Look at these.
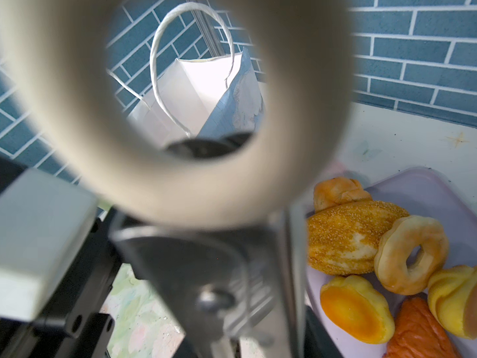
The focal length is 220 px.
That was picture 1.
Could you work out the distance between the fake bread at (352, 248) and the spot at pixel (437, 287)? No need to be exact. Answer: Roughly 10 centimeters
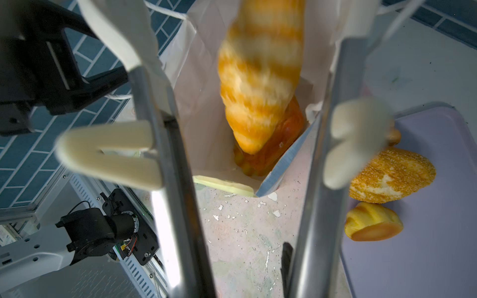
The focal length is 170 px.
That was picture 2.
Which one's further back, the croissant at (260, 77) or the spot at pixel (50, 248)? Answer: The spot at pixel (50, 248)
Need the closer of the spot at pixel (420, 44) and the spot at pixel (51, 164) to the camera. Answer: The spot at pixel (420, 44)
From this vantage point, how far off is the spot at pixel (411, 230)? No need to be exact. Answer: Roughly 31 centimeters
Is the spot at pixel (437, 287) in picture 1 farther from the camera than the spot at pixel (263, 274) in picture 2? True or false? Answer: False
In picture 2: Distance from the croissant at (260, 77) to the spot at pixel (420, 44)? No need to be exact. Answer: Roughly 43 centimeters
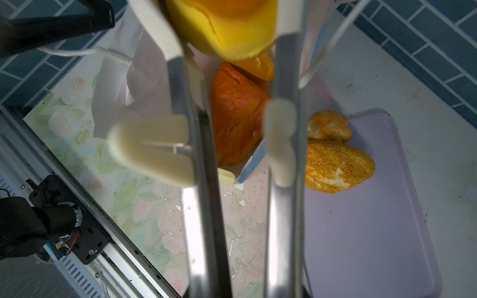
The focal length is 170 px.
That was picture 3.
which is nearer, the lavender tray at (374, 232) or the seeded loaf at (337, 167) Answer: The seeded loaf
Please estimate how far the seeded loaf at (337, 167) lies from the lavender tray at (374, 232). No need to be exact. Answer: Roughly 19 centimeters
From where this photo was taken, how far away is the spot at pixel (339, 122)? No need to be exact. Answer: Roughly 32 centimeters
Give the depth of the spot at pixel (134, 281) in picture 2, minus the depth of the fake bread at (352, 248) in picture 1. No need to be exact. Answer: 15 centimeters
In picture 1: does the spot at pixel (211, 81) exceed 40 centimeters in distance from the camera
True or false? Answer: False
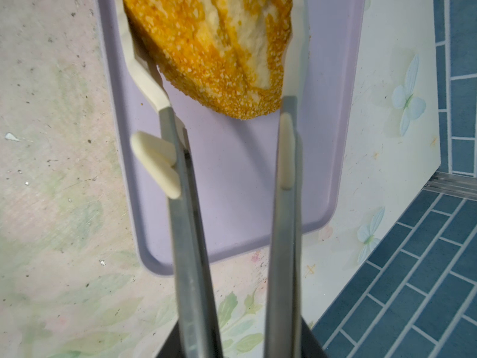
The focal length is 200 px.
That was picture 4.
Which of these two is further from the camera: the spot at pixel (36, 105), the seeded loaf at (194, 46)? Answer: The spot at pixel (36, 105)
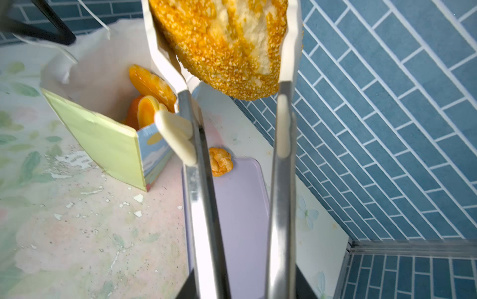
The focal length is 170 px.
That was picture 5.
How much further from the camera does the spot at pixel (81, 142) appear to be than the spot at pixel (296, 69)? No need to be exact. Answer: Roughly 21 centimeters
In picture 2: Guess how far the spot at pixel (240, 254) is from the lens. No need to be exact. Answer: Roughly 38 centimeters
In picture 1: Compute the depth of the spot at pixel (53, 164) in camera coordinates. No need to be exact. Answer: Roughly 60 centimeters
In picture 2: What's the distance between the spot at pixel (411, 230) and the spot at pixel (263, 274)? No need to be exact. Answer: Roughly 30 centimeters
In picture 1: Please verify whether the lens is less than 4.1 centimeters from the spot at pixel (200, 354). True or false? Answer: False
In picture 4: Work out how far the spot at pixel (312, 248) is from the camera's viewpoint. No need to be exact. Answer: Roughly 32 centimeters
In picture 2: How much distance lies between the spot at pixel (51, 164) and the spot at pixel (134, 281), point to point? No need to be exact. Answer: Roughly 42 centimeters
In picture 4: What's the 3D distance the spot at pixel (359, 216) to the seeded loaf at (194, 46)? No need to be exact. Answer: Roughly 38 centimeters
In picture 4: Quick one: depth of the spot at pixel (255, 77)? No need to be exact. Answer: Roughly 11 centimeters
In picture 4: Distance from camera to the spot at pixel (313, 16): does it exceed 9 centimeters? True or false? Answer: True
